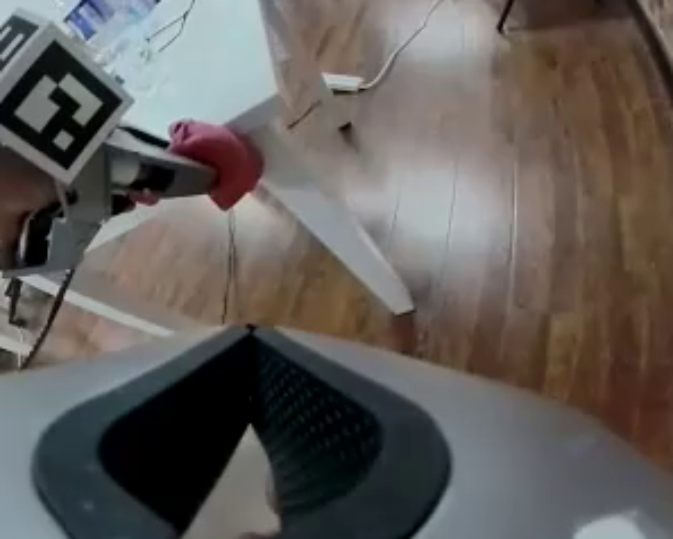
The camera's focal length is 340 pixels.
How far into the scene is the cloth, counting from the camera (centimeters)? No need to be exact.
Estimated at 26 cm.
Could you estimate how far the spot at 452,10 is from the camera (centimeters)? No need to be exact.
124 cm from the camera.
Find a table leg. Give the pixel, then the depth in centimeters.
341,229, 50 cm
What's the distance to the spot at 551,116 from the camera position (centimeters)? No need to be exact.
About 93 cm from the camera.
